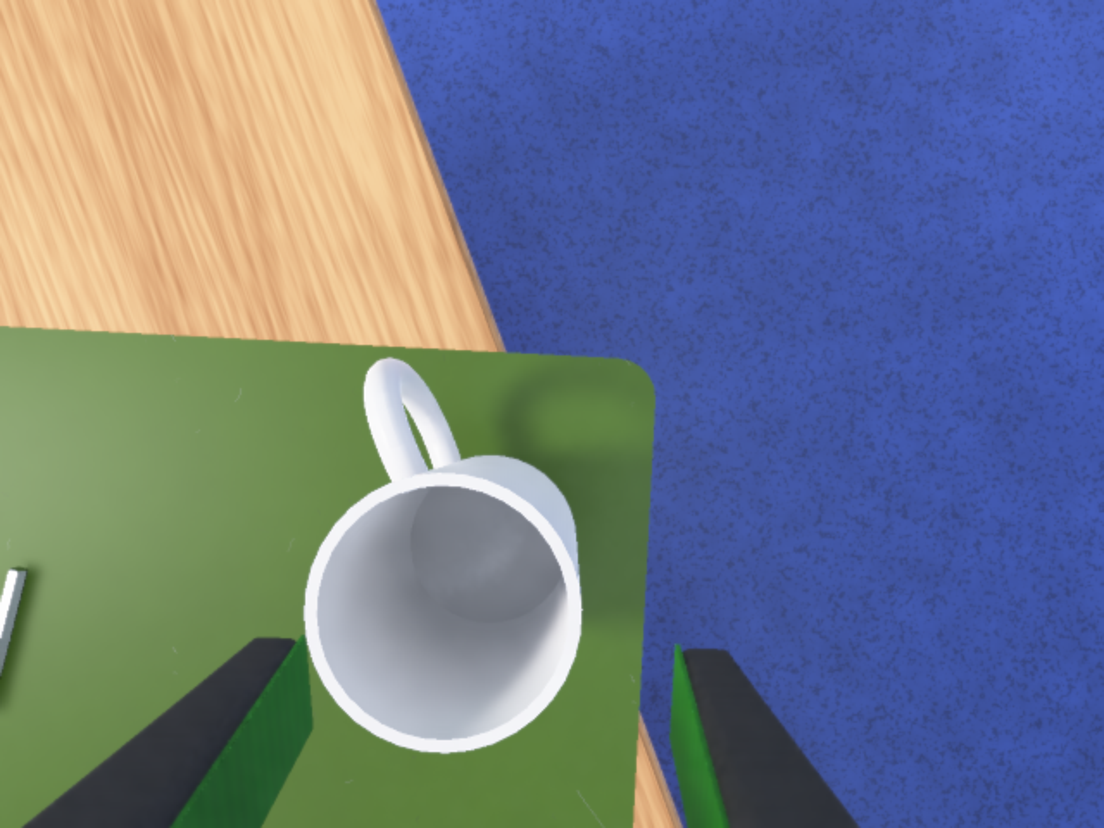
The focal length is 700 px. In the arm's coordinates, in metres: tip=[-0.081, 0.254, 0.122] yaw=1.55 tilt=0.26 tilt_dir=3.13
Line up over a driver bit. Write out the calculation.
Driver bit: at (9, 609)
Where the gripper would land: (539, 522)
Offset right in the image ~ -0.204 m
Offset up in the image ~ -0.038 m
Image right, in the arm's axes = (cos(yaw), sin(yaw)) = (cos(1.55), sin(1.55)) = (0.021, 1.000)
Image up, in the arm's axes = (-sin(yaw), cos(yaw)) = (-1.000, 0.021)
Move = offset right * image right + offset up * image up = -0.204 * (0.021, 1.000) + (-0.038) * (-1.000, 0.021) = (0.034, -0.205) m
Goal = tip + move = (-0.081, 0.254) + (0.034, -0.205) = (-0.047, 0.049) m
Length of the move = sqrt(0.034**2 + (-0.205)**2) = 0.208 m
Lined up already (within 0.02 m)? 0.208 >= 0.02, so no
